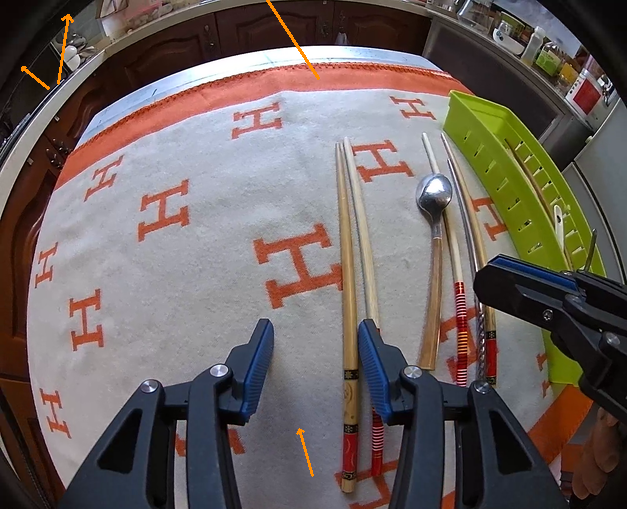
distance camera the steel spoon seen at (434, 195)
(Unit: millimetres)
155 mm
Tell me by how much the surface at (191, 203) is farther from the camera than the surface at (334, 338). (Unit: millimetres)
29 mm
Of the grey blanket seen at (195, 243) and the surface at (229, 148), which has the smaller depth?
the grey blanket seen at (195, 243)
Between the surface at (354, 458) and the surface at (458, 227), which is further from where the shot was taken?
the surface at (458, 227)
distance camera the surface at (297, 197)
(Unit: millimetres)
159 mm
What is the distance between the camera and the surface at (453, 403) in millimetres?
62 mm
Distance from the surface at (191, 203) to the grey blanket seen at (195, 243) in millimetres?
34 mm
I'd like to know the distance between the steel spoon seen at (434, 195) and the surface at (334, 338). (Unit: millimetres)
123 mm
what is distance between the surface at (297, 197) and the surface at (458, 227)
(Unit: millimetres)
122 mm
